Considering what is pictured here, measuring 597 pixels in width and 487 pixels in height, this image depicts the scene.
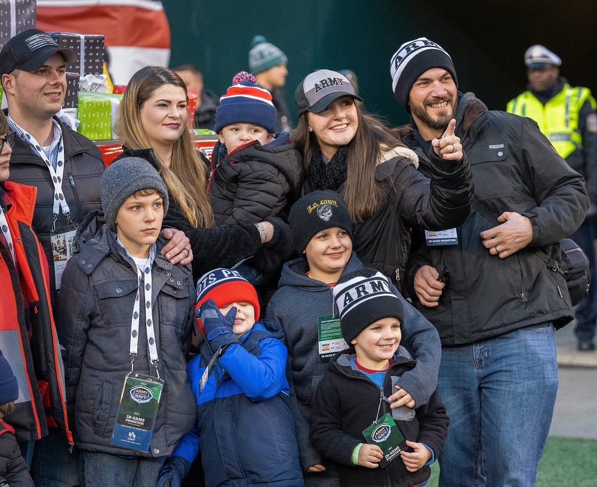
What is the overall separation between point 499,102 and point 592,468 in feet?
50.4

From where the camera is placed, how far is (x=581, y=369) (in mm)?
15250

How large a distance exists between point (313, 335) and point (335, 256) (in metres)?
0.38

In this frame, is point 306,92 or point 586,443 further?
point 586,443

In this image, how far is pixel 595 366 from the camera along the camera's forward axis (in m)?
15.3

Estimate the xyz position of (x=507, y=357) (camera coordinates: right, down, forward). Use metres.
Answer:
(0.92, 0.50, 7.15)

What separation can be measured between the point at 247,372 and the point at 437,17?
1721 centimetres

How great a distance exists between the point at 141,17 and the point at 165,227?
465 inches

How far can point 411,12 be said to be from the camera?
21953mm

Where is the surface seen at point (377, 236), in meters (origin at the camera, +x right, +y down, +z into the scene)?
(0.36, -0.03, 7.48)

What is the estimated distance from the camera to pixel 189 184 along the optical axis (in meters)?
7.61

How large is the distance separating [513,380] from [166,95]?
208 centimetres

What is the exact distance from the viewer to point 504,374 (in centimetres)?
716

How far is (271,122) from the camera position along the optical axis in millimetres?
8102

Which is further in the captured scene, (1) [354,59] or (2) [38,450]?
(1) [354,59]

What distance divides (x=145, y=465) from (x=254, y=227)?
4.15 ft

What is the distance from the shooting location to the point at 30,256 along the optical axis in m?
6.48

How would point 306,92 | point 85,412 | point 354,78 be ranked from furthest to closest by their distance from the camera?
1. point 354,78
2. point 306,92
3. point 85,412

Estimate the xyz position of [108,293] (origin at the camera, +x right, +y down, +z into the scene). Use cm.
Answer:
(-77, 20, 658)

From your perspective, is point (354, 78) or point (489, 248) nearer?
point (489, 248)

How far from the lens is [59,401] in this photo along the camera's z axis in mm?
6383

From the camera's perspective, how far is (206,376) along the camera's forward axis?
6.81 metres

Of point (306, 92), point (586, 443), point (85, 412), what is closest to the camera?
point (85, 412)
